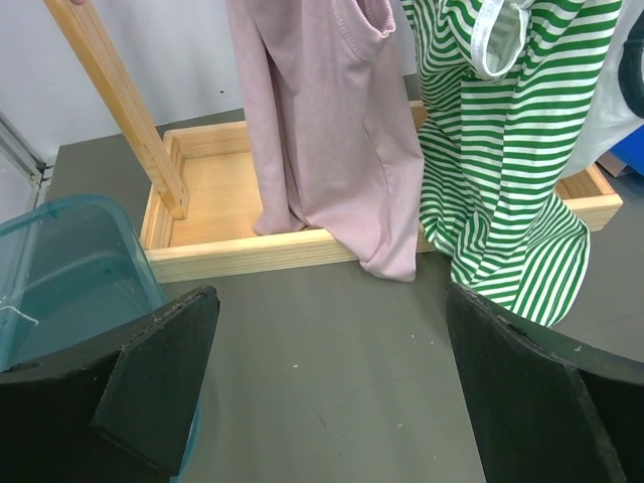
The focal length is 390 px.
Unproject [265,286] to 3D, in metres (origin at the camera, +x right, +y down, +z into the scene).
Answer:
(-0.074, 0.053, 0.473)

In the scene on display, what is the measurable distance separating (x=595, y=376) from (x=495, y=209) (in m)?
0.302

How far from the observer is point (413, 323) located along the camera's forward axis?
0.434m

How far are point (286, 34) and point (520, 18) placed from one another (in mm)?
191

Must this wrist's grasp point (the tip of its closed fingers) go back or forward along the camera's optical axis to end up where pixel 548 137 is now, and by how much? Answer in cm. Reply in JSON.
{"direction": "forward", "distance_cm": 14.2}

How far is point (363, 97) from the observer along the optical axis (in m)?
0.313

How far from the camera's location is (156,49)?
0.585m

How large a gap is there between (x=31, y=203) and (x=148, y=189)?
21.2cm

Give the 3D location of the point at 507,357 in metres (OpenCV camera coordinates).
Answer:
(0.044, 0.028, 0.096)

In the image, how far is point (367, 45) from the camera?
0.854 ft

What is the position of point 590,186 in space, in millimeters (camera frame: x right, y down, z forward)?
(323, -68, 478)

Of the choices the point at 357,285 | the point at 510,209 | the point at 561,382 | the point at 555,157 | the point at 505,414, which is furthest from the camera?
the point at 357,285

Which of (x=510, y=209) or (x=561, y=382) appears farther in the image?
(x=510, y=209)

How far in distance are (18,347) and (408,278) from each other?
457mm

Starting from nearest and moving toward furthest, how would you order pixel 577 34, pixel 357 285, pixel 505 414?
1. pixel 505 414
2. pixel 577 34
3. pixel 357 285

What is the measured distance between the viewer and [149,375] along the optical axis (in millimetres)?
95

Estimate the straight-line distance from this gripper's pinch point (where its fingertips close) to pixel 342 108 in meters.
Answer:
0.228

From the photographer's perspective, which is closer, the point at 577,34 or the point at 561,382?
the point at 561,382

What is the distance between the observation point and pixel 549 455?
7.8 cm

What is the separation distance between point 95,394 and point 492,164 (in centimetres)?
33.1

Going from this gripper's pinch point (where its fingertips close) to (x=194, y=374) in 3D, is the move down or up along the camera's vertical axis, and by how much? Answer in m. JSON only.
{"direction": "down", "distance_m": 0.023}

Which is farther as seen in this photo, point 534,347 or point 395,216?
point 395,216

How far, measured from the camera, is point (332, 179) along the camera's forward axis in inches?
16.33

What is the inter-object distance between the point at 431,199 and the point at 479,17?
0.212 metres

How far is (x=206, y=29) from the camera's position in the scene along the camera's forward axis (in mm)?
580

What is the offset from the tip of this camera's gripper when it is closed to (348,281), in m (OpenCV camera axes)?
(0.025, 0.027, 0.321)

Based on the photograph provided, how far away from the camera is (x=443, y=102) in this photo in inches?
14.08
